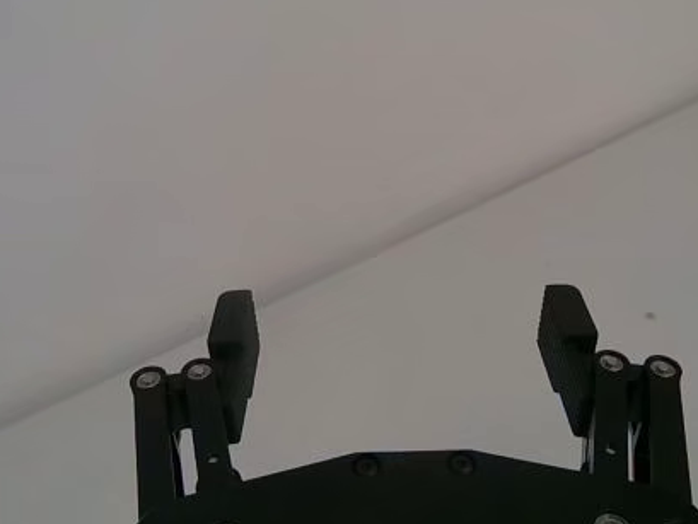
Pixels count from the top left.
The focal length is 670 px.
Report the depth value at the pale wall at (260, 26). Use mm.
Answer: The depth is 311 mm.
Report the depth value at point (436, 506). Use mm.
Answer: Estimated at 101 mm.
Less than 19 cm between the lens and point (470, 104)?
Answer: No.
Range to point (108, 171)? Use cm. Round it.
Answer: Depth: 30 cm.
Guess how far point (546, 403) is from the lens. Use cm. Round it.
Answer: The camera is 28 cm from point (546, 403).
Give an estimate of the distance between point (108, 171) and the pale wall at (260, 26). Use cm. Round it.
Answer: Approximately 10 cm.
